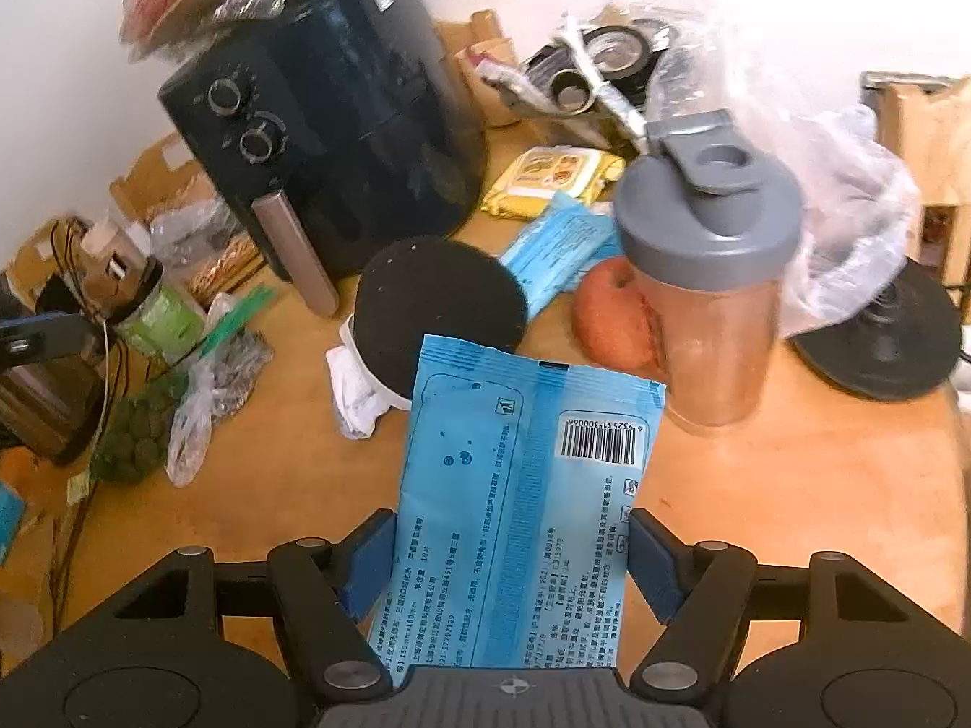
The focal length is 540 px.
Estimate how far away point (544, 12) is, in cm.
58.5
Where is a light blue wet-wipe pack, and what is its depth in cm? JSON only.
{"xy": [526, 461], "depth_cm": 14.4}
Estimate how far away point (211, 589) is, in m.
0.075
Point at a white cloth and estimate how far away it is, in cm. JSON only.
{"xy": [357, 405], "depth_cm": 38.5}
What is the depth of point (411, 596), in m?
0.132
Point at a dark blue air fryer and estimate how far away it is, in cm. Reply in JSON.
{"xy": [337, 105], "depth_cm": 37.2}
